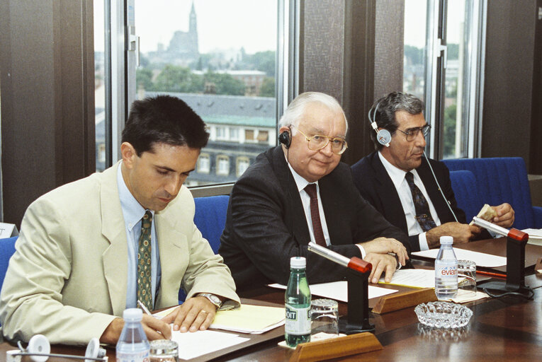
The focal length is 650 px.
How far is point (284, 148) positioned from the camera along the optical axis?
2.58 m

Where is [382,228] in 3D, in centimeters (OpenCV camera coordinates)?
(48, 21, 278)

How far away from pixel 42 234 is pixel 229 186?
2071mm

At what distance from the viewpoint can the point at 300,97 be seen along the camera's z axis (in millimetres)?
2611

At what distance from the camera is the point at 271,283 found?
2.26m

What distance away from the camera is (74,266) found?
174 cm

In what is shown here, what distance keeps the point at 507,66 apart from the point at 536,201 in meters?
1.17

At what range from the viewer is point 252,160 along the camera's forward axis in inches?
156

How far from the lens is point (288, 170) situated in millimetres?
2531

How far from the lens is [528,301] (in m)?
2.00

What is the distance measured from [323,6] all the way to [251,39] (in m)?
0.51

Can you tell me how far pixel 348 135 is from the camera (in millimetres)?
4102

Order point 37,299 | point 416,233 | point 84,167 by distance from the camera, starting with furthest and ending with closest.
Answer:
point 416,233
point 84,167
point 37,299

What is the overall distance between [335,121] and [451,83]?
3.13 metres

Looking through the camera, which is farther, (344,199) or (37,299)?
(344,199)

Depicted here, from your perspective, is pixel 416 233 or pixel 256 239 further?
pixel 416 233

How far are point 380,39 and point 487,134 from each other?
1834 mm

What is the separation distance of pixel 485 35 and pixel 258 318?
4481 millimetres

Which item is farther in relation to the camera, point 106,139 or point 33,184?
point 106,139

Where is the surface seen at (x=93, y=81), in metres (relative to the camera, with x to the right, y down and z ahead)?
(-0.77, -0.43, 2.79)

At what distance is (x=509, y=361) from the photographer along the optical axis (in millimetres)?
1476

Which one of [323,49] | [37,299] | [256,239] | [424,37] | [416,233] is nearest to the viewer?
[37,299]

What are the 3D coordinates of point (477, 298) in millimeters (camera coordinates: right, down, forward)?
(644, 366, 2020)
